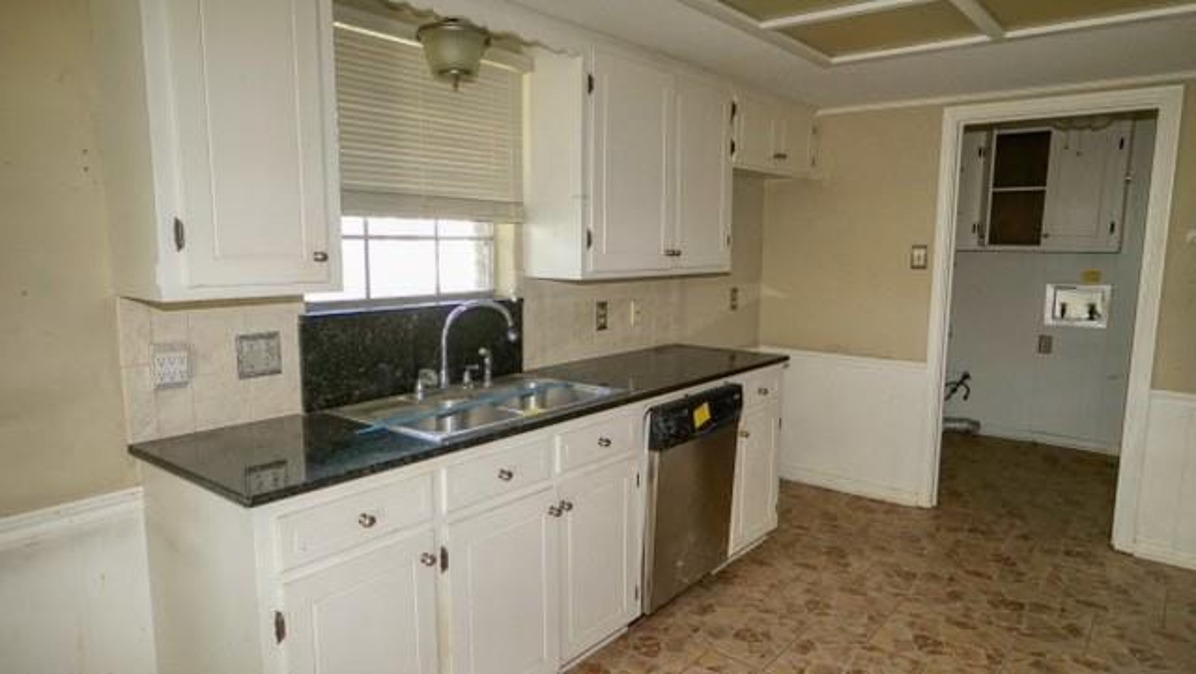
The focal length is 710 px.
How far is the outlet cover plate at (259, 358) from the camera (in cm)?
217.4
